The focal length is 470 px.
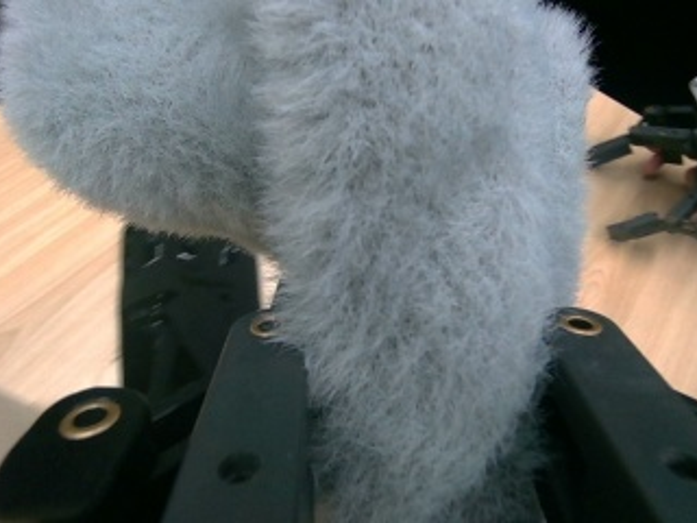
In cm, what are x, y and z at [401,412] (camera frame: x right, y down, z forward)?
(0.8, 2.2, 6.7)

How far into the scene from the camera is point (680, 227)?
1.210 feet

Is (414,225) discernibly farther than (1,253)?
No

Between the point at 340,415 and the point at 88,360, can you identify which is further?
the point at 88,360

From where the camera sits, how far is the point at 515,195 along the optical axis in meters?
0.069

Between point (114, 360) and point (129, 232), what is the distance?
93mm

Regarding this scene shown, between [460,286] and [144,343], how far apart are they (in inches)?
11.39

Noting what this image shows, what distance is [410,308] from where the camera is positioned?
0.066 metres

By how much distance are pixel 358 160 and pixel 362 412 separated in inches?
1.42

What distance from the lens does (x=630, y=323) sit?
0.372m

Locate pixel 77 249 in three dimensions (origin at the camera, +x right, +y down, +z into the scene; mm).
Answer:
(-199, -9, 354)

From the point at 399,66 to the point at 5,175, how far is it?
1.384ft

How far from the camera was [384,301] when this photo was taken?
67 mm

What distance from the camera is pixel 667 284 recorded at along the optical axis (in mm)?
396

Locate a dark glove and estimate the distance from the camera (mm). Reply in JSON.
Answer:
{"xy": [181, 295], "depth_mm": 329}

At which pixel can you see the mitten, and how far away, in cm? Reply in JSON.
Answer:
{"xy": [395, 219], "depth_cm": 6.6}

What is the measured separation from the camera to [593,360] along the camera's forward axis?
6.7 centimetres

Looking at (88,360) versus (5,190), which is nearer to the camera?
(88,360)

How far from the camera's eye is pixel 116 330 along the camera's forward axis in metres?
0.327
